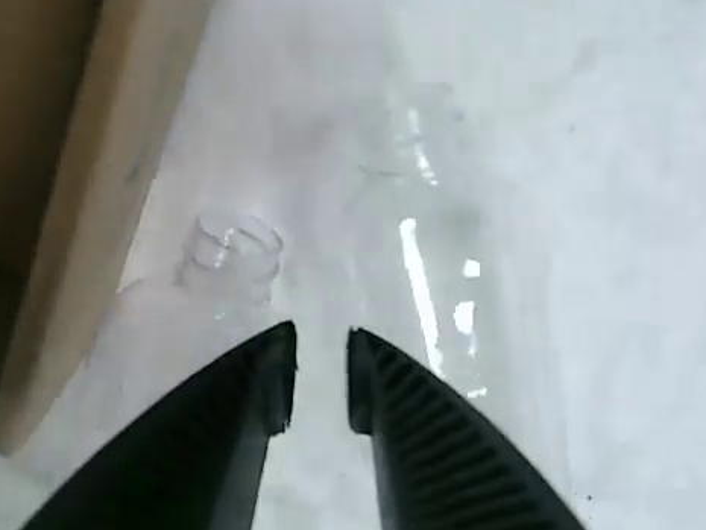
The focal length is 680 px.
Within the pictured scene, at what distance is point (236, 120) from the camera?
16.2 cm

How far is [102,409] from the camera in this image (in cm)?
19.0

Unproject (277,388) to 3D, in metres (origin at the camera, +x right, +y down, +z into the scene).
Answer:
(-0.014, 0.023, 0.127)

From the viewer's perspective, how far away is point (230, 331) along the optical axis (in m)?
0.18

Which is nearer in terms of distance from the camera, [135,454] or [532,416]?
[135,454]

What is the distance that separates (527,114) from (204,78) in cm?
7.5

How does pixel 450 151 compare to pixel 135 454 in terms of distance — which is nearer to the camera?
pixel 135 454

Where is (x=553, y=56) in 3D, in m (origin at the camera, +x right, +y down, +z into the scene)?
(0.045, -0.047, 0.155)

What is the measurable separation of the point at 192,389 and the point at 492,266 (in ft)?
0.28

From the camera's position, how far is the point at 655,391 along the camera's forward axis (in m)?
0.18

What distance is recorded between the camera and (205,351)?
0.602 ft

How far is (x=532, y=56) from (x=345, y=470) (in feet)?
0.40

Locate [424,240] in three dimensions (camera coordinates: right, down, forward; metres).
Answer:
(0.018, -0.006, 0.171)

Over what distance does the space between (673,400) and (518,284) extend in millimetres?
55

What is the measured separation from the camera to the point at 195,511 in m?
0.09

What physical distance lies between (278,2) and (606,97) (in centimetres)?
7.7

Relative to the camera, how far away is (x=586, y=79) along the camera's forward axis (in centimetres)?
15.7

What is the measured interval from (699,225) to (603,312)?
0.03 meters

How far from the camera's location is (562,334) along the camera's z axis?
0.18 metres

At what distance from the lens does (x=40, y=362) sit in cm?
11.8
